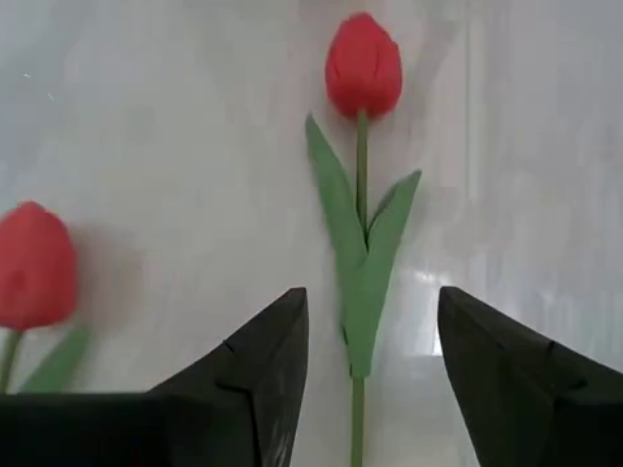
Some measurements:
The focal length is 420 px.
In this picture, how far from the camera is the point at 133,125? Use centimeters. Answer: 20.2
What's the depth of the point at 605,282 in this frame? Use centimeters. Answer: 18.1
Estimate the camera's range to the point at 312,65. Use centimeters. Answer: 20.9
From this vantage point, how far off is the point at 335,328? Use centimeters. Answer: 17.7
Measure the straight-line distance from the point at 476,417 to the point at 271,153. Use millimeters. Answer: 147
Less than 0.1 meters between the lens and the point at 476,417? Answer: yes
